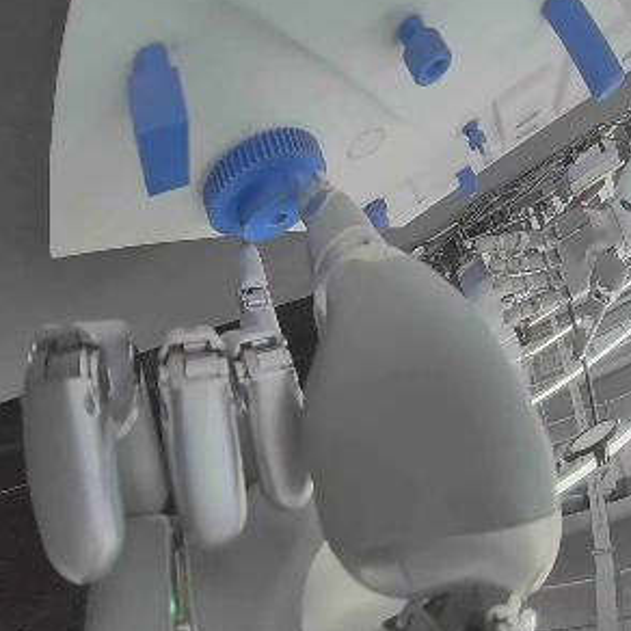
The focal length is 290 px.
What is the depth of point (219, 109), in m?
0.09
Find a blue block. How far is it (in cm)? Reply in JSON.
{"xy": [154, 115], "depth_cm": 5.2}
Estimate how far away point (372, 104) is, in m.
0.13
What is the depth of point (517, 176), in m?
0.53
